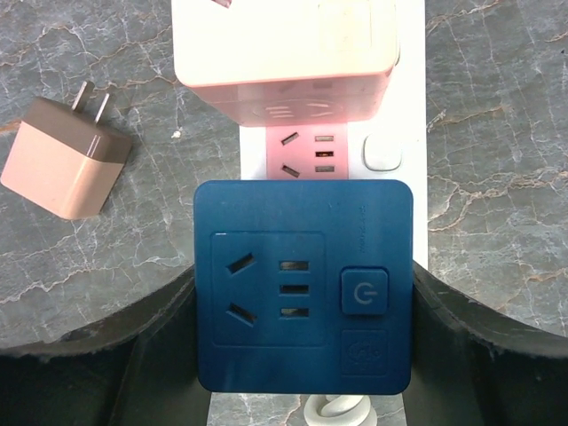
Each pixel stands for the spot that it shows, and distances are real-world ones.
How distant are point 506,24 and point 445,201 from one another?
88 mm

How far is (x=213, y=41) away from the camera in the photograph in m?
0.101

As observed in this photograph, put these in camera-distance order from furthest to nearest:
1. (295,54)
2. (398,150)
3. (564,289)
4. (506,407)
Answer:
(564,289)
(398,150)
(295,54)
(506,407)

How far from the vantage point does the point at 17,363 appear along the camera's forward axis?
0.045 metres

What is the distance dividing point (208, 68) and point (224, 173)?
0.095 meters

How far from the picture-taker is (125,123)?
0.658 ft

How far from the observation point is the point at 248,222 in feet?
0.333

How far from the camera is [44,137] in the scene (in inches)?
6.97

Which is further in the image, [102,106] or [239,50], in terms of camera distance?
[102,106]

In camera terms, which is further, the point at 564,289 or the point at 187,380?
the point at 564,289

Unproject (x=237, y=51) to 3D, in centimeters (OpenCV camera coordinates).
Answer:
(-1.2, -4.2, 10.0)

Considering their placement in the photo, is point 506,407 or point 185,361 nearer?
point 506,407

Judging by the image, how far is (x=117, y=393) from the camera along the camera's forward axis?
6.7 cm

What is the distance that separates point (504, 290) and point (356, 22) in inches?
5.89

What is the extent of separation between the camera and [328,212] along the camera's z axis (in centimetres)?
9.9

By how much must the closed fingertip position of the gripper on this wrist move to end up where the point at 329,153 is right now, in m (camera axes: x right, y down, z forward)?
(0.010, -0.043, 0.009)

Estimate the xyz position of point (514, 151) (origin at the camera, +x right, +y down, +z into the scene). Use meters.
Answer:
(0.110, -0.030, 0.175)

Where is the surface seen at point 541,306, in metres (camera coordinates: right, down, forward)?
(0.126, 0.046, 0.177)

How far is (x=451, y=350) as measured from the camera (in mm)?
79

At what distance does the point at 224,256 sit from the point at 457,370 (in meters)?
0.062

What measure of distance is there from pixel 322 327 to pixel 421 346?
0.088 ft

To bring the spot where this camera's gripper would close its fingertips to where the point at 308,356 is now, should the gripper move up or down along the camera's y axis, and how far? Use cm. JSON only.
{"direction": "down", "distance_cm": 1.9}

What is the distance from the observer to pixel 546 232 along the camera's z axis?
0.175 meters

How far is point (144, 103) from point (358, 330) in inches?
6.26

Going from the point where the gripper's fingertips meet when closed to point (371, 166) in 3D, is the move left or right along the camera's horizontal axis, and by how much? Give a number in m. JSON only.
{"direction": "right", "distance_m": 0.027}

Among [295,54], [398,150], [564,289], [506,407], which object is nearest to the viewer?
[506,407]

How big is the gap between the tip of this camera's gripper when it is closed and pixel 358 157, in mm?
48
